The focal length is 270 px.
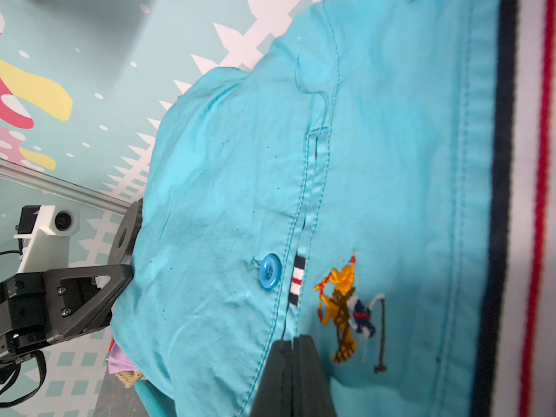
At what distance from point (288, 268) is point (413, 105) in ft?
0.261

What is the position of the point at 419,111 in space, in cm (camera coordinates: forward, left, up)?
(8.9, -4.9, 3.1)

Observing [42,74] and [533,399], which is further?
[42,74]

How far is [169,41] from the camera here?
0.369 m

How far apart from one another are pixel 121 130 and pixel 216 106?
0.413 meters

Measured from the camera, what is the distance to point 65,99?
49.4 centimetres

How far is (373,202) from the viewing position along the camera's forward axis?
3.85 inches

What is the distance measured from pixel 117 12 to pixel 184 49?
0.082 metres

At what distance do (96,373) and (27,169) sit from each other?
53.5cm

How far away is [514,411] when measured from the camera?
61 mm

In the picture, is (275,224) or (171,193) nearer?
(275,224)

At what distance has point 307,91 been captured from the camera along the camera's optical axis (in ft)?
0.470

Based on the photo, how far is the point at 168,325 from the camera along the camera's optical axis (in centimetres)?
19.4

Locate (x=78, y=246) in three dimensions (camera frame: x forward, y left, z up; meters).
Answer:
(0.790, 0.565, -0.102)

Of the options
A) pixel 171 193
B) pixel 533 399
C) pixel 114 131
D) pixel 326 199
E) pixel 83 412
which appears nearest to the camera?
pixel 533 399

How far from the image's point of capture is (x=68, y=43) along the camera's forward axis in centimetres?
39.5

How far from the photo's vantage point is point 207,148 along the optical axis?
0.763 feet

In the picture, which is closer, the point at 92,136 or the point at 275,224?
the point at 275,224

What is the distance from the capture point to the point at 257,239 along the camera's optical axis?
14.7cm

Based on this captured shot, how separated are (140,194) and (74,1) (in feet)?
1.666

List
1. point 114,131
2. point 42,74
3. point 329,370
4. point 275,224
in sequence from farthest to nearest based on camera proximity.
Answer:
1. point 114,131
2. point 42,74
3. point 275,224
4. point 329,370

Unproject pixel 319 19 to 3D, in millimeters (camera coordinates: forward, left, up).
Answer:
(141, -23, 93)

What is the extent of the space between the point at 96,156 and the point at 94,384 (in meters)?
0.552
